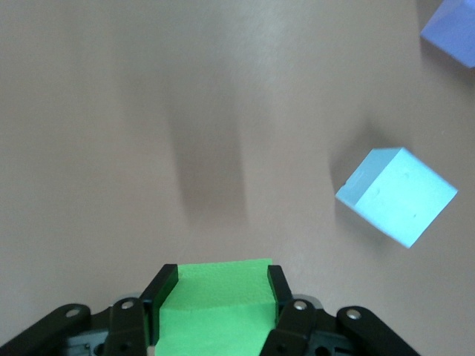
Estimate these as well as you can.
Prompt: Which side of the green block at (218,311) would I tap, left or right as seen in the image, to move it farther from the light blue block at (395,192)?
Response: right

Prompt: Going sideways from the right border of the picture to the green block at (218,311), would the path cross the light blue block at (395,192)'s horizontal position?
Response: yes

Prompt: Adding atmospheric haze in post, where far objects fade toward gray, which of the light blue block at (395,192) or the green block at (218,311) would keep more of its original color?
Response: the green block

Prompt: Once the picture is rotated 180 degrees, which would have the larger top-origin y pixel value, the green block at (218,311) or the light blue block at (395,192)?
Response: the light blue block

